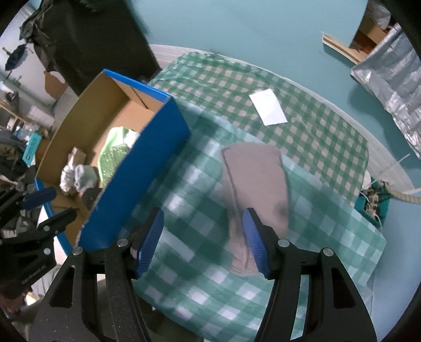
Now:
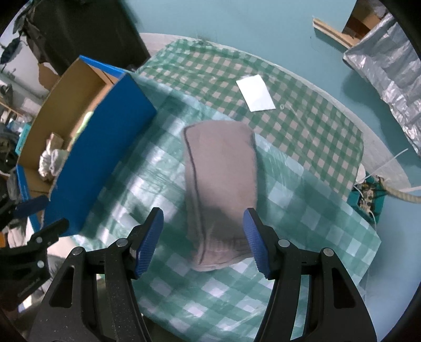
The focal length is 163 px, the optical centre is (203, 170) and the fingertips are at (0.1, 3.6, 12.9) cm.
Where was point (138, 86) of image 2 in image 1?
[178, 110]
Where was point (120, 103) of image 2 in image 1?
[163, 126]
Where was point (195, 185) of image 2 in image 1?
[236, 203]
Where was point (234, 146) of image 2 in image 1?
[267, 167]
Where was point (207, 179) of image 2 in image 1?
[246, 197]
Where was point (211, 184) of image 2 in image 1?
[250, 202]
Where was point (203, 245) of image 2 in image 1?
[246, 254]
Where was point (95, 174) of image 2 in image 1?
[133, 193]
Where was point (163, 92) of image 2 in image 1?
[194, 113]
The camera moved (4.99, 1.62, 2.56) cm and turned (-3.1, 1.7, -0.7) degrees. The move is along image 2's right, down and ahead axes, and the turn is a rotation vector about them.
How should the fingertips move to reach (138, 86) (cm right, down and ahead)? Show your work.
Same point in image 1: (178, 110)
Lens distortion: too large to triangulate
Estimated depth ~ 19.2 cm
Right of the camera ~ -9.2 cm
Down from the camera ~ -11.6 cm
Offset = (right, down, depth) - fingertips = (-9.2, -11.6, 19.2) - (0.1, 3.6, 12.9) = (-9.3, -15.2, 6.3) cm
If I closed now, would that point be between the fingertips? no
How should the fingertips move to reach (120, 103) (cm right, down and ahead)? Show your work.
Same point in image 1: (163, 126)
Lens distortion: too large to triangulate
Estimated depth ~ 18.5 cm
Right of the camera ~ -11.2 cm
Down from the camera ~ -9.0 cm
Offset = (right, down, depth) - fingertips = (-11.2, -9.0, 18.5) - (0.1, 3.6, 12.9) = (-11.3, -12.6, 5.6) cm
If I closed now, would that point be between the fingertips? no
